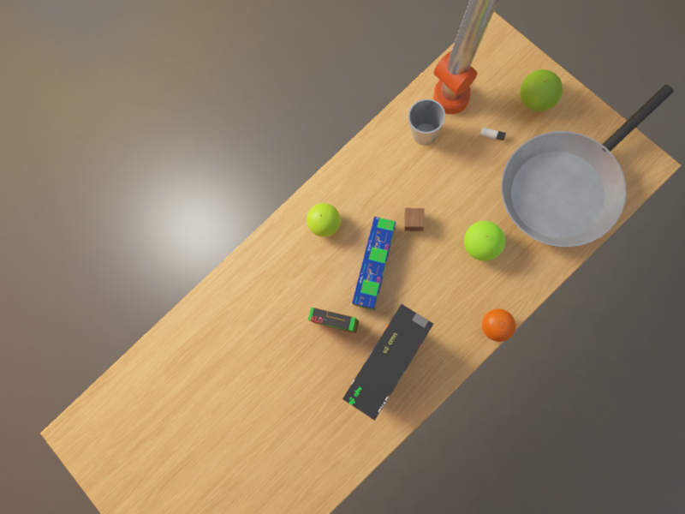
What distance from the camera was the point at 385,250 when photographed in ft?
3.815

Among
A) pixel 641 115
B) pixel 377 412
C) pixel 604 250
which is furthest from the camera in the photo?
pixel 604 250

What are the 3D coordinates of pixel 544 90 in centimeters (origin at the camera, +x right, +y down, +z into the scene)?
(40.5, -33.4, 115.5)

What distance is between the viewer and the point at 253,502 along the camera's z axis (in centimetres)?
113.7

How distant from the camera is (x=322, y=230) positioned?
117.1cm

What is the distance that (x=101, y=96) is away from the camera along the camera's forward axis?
86.24 inches

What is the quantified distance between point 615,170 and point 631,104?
3.252ft

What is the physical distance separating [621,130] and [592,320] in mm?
868

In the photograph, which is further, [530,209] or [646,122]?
[646,122]

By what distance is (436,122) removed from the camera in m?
1.215

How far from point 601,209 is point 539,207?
123mm

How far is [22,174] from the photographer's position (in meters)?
2.164

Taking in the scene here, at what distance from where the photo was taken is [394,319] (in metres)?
0.892

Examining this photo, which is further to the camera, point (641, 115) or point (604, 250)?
point (604, 250)

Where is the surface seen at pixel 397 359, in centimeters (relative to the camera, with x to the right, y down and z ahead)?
(8.4, 15.6, 88.0)

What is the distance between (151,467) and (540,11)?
1928 mm

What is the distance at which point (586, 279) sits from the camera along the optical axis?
73.60 inches

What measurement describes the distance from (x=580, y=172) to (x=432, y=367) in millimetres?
503

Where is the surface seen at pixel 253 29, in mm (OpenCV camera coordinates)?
(-335, -859, 2174)

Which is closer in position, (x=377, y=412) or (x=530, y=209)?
(x=377, y=412)

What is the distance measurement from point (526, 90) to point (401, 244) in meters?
0.404

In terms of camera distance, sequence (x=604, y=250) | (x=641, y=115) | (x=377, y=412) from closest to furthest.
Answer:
1. (x=377, y=412)
2. (x=641, y=115)
3. (x=604, y=250)

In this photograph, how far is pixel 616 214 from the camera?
1.126 metres
